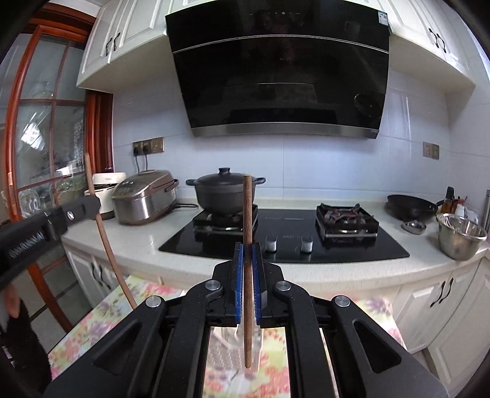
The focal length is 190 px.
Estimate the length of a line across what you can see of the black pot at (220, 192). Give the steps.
True size: about 13.8 cm
Opposite edges: (214, 174), (214, 213)
Apparent size = 213 - 174 = 39 px
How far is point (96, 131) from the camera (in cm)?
96.6
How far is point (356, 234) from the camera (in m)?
0.563
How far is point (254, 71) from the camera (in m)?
0.608
